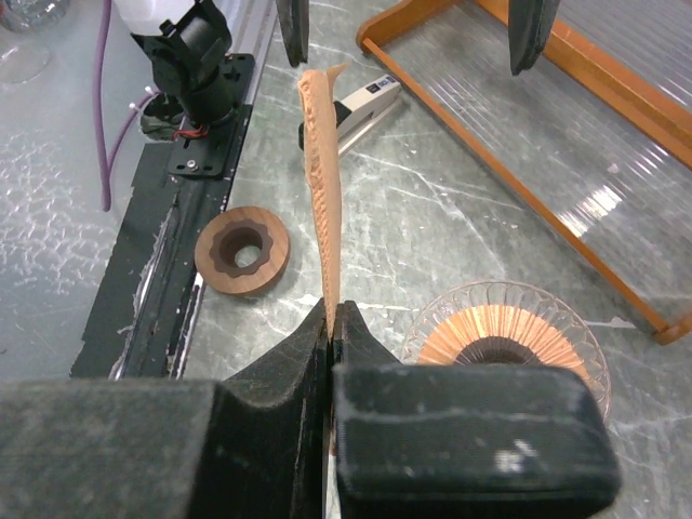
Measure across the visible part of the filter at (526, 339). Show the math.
Physical size ≈ 17.3 cm
Edges: (422, 311), (605, 361)
Size in the image = √((605 - 422)² + (361 - 311)²) = 190 px
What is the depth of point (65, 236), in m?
0.496
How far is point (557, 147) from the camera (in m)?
0.487
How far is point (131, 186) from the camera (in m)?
0.515
